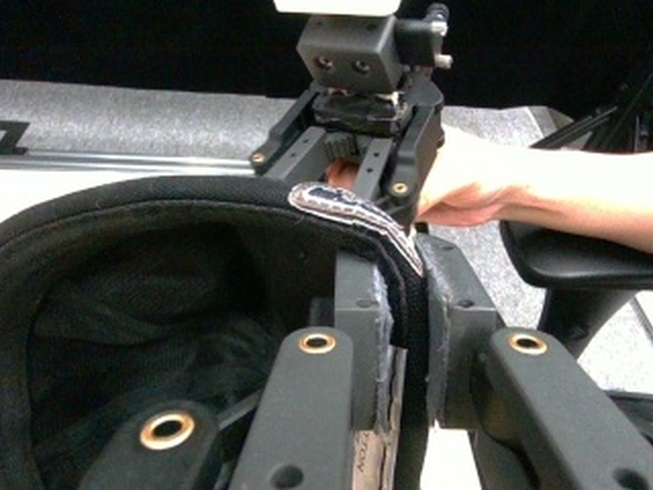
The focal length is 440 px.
Between pixel [196, 129] and pixel [141, 372], the more distant from the lens is pixel [196, 129].
Between pixel [86, 119] and pixel [407, 268], the more distant from the lens is pixel [86, 119].
Between pixel [94, 344] and pixel [421, 284], the more distant from the lens is pixel [94, 344].
Measured point to point, pixel [94, 344] and pixel [141, 372] are 20 mm apart.
The estimated distance from pixel [421, 284] to pixel [407, 268] is 5 mm.
The z-distance from the camera to pixel [31, 344] is 135 mm.
The estimated distance from pixel [196, 129] to pixel [31, 344] is 1178 mm.
